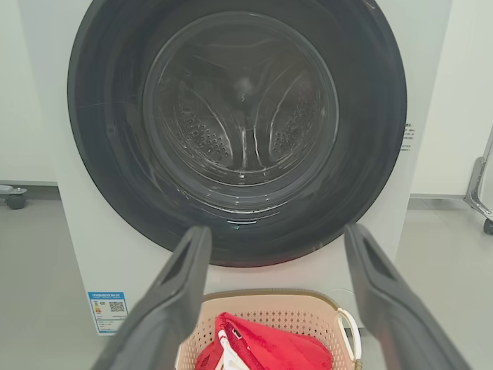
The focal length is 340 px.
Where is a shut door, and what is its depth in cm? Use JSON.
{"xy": [375, 104], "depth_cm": 49.4}
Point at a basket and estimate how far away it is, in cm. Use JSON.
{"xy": [271, 297], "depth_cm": 61.9}
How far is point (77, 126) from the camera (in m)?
0.486
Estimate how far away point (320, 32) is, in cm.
46.3
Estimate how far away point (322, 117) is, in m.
0.535
